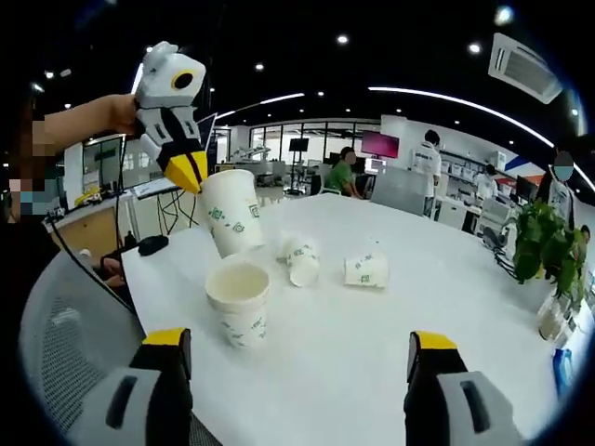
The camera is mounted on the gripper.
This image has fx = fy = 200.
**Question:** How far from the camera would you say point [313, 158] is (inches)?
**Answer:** ~206.1 in

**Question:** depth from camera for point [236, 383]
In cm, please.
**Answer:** ~17.3 cm

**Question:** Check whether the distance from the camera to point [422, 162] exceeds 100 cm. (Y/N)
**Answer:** Y

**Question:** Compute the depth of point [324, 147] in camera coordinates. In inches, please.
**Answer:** ~198.2 in

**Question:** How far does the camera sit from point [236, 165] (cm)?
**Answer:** ~463.8 cm

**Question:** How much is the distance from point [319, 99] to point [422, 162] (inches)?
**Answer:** ~140.0 in

